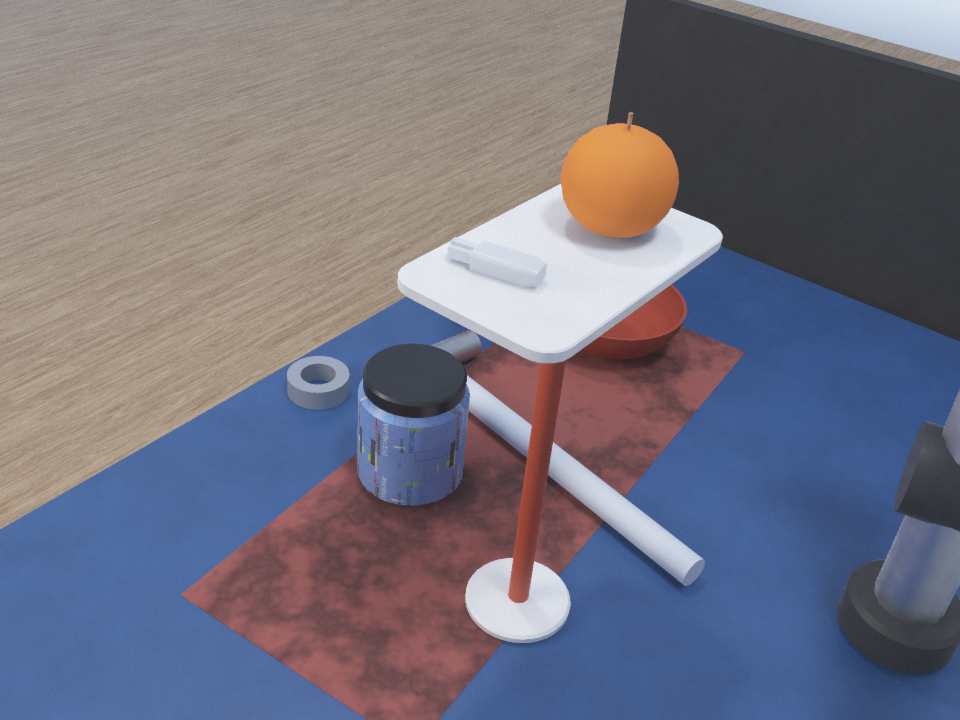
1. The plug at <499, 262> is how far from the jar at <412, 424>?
Approx. 0.259 metres.
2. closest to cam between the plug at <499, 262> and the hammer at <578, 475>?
The plug.
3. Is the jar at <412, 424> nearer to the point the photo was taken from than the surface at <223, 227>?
Yes.
